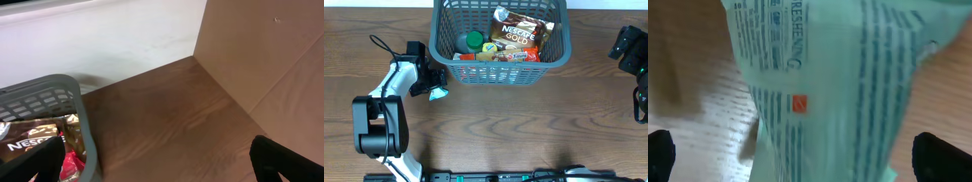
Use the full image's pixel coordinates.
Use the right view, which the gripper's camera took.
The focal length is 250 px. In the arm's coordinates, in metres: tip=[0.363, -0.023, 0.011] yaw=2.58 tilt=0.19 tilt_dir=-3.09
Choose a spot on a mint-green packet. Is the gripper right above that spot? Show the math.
Mint-green packet: pixel (852, 73)
Spot straight below the gripper: (789, 145)
Error right in the picture ≈ 0.012 m
Error up in the picture ≈ 0.039 m
Picture right, in the arm's axes = (cos(yaw), sin(yaw)) = (cos(2.58), sin(2.58)) = (-0.846, 0.533)
Picture up, in the arm's axes = (-sin(yaw), cos(yaw)) = (-0.533, -0.846)
Move = error right * picture right + error up * picture up = 0.012 * (-0.846, 0.533) + 0.039 * (-0.533, -0.846) = (-0.031, -0.027) m
New position = tip + move = (0.363, -0.023) + (-0.031, -0.027) = (0.332, -0.050) m
Distance to move = sqrt((-0.031)^2 + (-0.027)^2) = 0.041 m
Lined up (within 0.02 m)? 0.041 >= 0.02, so no
